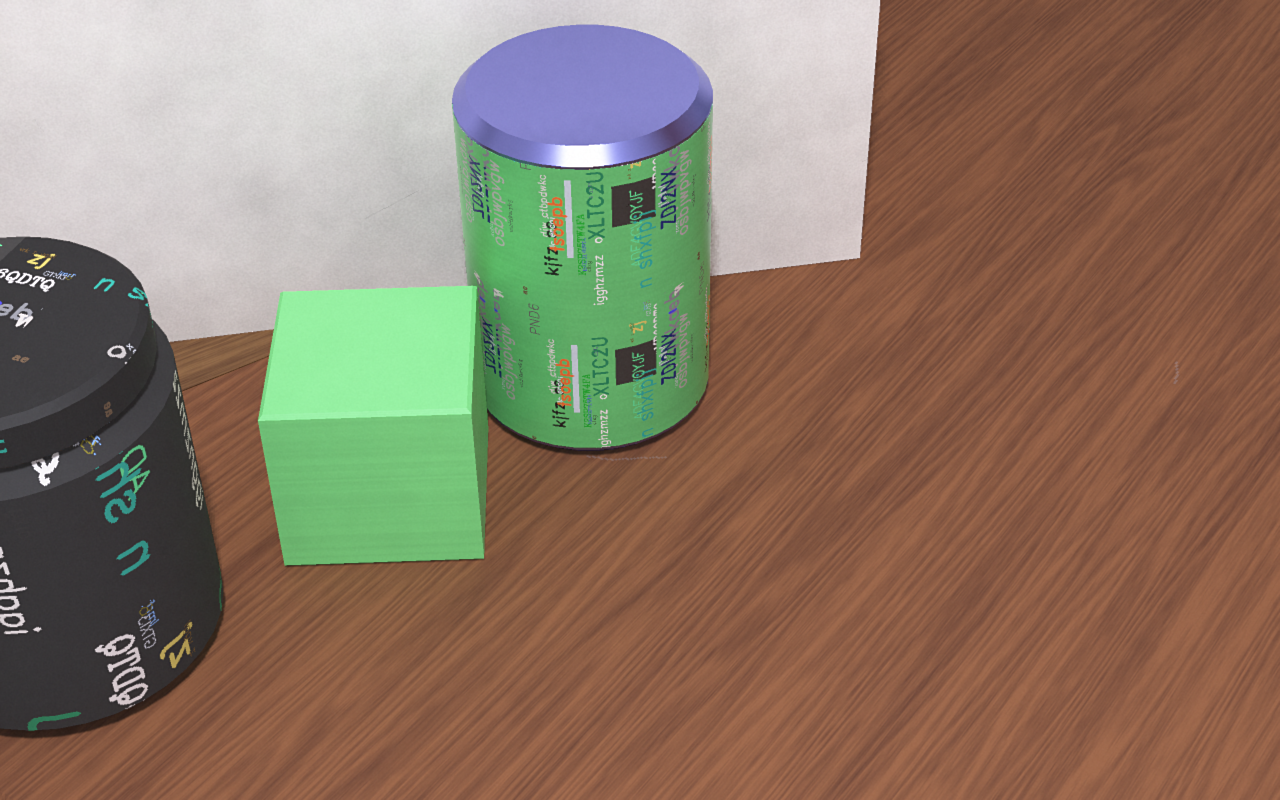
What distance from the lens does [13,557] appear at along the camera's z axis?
0.455m

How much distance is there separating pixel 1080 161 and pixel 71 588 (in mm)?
406

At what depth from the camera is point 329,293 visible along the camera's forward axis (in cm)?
55.2

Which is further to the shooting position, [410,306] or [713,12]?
[713,12]

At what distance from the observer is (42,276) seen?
47.7 cm

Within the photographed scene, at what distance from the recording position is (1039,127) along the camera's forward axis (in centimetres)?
72.2

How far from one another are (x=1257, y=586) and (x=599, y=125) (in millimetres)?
225

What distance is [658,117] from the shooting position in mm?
523

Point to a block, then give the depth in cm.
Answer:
[377, 425], 51.3 cm

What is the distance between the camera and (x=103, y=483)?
456 mm

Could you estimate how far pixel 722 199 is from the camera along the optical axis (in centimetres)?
63.2

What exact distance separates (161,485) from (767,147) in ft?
0.791

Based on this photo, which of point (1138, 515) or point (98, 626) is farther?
point (1138, 515)

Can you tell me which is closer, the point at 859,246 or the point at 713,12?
the point at 713,12

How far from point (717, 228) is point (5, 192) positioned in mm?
227

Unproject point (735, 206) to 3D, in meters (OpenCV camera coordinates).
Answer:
(0.032, -0.064, 0.634)

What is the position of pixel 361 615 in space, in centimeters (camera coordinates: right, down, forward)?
(-7.8, 6.0, 53.2)

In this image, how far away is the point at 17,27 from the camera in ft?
1.793
